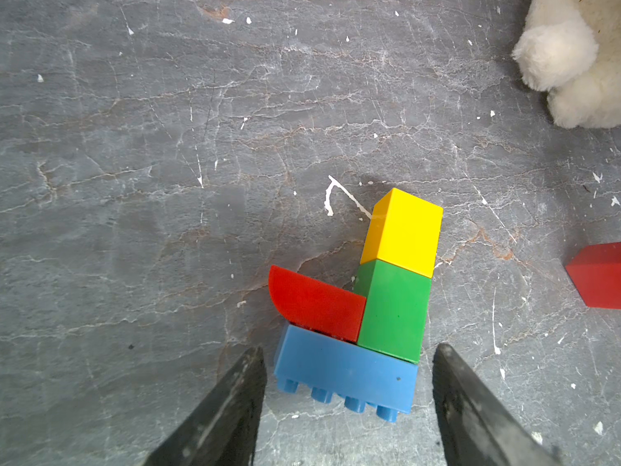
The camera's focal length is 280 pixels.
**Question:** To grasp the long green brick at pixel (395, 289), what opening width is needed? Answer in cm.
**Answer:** 3.1 cm

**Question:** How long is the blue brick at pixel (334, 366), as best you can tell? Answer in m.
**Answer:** 0.065 m

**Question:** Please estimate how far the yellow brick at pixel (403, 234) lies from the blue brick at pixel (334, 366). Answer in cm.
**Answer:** 6.8 cm

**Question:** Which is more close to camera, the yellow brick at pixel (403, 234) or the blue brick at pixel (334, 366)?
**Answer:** the blue brick

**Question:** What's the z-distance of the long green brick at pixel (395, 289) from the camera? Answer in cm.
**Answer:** 13.8 cm

